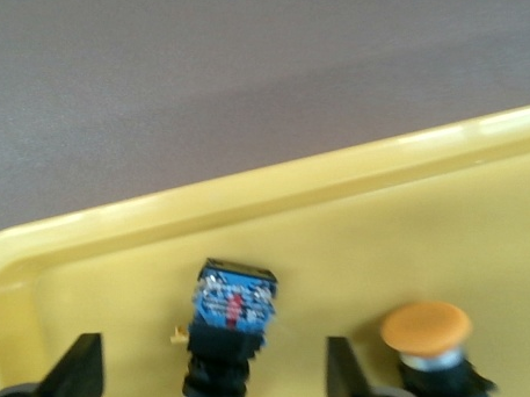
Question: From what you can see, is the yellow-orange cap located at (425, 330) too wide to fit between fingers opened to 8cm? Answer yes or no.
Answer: No.

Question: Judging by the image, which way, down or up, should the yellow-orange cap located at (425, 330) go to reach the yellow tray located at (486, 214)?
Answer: up

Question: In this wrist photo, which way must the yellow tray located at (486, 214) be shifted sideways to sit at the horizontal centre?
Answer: left

